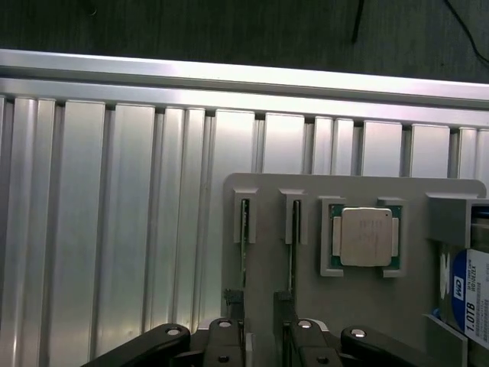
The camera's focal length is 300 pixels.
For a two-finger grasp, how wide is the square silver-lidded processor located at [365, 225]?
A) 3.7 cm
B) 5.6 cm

A)

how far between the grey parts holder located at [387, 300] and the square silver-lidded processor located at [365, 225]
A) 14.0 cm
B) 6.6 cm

B)

